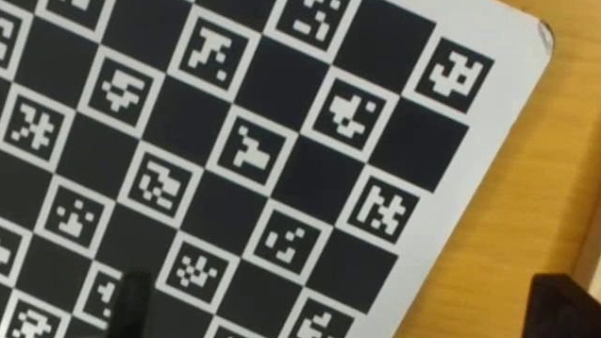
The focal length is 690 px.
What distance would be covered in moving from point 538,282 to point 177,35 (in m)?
0.108

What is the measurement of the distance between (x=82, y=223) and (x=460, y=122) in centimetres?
11.0

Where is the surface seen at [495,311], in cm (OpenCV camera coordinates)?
(5.9, 4.3, 21.8)

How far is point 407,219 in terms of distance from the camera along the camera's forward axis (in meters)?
0.197

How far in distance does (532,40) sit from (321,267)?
8.1 centimetres

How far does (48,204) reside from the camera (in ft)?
0.647

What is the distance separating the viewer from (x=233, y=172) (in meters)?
0.194

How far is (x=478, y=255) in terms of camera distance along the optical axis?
0.215 metres

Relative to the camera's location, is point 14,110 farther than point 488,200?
No

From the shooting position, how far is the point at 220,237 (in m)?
0.199

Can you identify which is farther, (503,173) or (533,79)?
(503,173)

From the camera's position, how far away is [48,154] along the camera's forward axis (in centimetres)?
19.4

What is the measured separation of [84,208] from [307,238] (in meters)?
0.066

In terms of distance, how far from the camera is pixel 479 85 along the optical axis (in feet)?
0.616

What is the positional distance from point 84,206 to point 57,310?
0.116 ft

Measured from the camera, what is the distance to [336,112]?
0.623 ft

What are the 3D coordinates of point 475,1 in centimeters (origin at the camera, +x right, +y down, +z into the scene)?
(4.3, -4.2, 18.3)

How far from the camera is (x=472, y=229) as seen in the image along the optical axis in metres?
0.214

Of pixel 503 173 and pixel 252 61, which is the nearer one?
pixel 252 61

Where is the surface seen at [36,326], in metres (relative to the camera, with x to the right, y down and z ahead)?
(-0.082, 0.049, 0.206)

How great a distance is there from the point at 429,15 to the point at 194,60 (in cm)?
6.2
